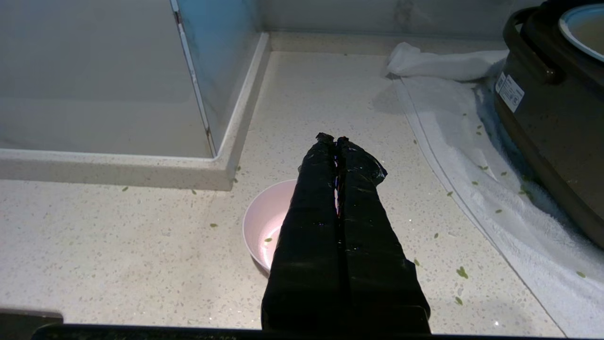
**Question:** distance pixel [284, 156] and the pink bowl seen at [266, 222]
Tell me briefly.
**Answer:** Taking depth into account, pixel [284, 156] and the pink bowl seen at [266, 222] are 5 inches apart.

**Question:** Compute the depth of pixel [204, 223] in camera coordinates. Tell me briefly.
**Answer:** The distance between the lens and pixel [204, 223] is 15 inches.

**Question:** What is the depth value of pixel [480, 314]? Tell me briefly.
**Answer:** From where the picture was taken, pixel [480, 314] is about 12 inches away.

